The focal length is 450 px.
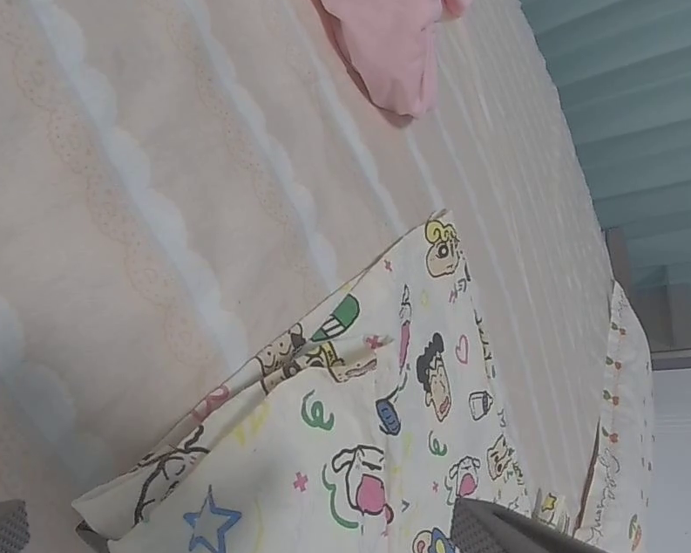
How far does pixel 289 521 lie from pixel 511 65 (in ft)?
2.605

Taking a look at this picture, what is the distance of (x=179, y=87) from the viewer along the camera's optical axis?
18.5cm

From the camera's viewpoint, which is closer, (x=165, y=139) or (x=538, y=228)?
(x=165, y=139)

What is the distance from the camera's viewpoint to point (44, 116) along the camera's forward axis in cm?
13.3

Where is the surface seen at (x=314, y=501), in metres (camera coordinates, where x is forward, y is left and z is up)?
(0.173, 0.010, -0.092)

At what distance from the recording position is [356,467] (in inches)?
7.78

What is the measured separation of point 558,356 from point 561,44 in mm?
1103

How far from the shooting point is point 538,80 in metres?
0.931

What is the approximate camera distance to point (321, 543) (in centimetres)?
17.7

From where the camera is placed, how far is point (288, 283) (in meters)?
0.220

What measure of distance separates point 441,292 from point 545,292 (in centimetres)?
34.2

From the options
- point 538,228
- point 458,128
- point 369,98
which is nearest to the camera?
point 369,98

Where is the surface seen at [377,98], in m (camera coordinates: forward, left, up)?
(0.312, -0.026, 0.125)

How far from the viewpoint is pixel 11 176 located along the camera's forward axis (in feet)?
0.399

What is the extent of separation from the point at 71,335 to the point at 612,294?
4.295ft

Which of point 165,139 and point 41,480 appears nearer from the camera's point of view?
point 41,480

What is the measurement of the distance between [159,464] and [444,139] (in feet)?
1.206

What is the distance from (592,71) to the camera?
1295 mm

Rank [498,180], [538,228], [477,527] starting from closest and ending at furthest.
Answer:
[477,527]
[498,180]
[538,228]

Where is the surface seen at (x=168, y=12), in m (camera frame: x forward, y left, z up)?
(0.186, 0.078, 0.127)

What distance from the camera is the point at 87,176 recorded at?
145 mm

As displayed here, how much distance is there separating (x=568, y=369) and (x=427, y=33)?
0.582 metres

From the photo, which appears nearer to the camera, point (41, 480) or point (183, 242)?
point (41, 480)
